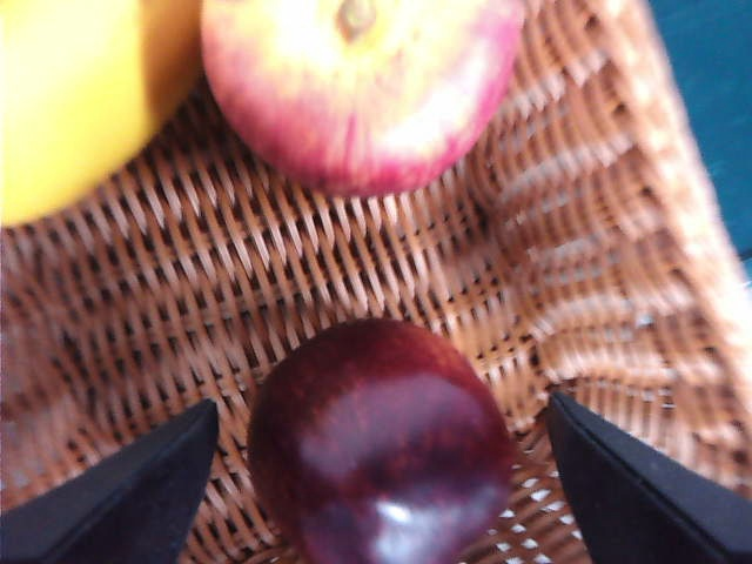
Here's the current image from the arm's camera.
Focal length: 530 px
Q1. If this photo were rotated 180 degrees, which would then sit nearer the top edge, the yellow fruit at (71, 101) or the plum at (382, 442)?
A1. the plum

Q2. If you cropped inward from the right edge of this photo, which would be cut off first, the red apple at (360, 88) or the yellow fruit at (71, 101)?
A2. the red apple

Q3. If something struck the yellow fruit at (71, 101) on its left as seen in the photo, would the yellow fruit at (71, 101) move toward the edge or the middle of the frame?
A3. the middle

